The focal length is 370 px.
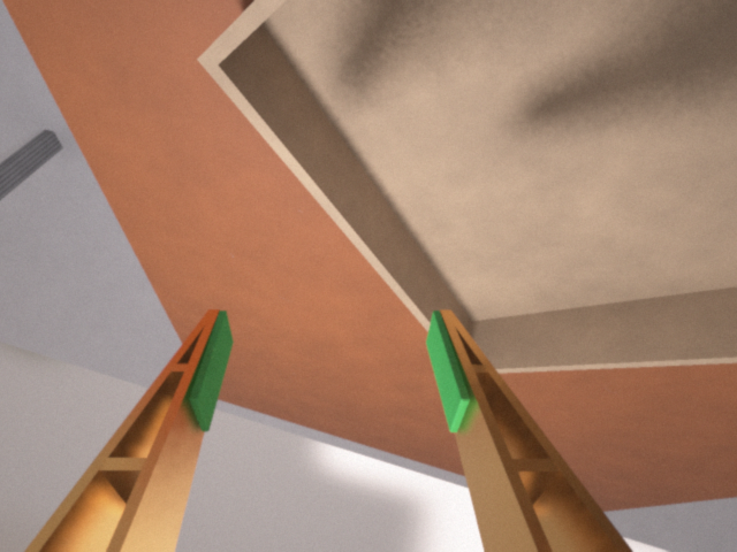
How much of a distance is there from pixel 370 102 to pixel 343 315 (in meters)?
0.246

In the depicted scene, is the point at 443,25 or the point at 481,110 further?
the point at 481,110

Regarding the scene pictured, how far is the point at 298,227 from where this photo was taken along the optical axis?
12.46 inches

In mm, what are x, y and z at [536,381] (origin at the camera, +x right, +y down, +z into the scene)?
(183, 117, 438)

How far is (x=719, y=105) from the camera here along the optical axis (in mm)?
193

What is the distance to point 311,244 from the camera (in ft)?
1.086

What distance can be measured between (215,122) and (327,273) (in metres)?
0.165

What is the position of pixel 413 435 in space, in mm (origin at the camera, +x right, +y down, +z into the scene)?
(78, 288, 686)

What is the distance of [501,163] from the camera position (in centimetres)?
23.5

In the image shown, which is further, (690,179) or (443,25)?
(690,179)

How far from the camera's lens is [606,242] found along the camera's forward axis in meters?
0.267

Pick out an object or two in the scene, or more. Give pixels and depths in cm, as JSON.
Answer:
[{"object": "bin", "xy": [559, 165], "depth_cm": 22.9}]

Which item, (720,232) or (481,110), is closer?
(481,110)

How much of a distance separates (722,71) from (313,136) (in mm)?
190

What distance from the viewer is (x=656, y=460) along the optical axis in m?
0.535

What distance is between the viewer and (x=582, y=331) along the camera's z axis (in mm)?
309

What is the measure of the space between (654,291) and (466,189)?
0.162m

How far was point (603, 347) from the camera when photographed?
0.293 m
